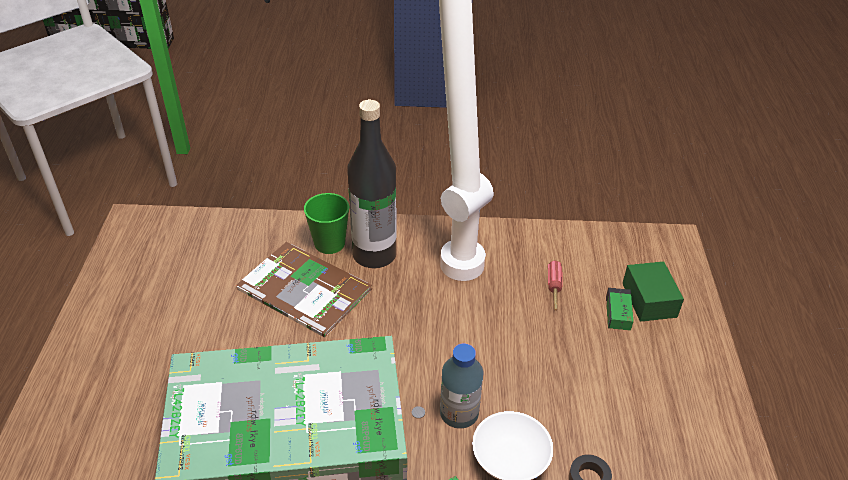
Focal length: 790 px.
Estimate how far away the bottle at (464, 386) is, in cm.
106.7
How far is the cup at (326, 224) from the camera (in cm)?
135.6
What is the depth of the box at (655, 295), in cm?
125.9
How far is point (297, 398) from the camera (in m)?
1.08
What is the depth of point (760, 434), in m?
1.12
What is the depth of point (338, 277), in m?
1.31
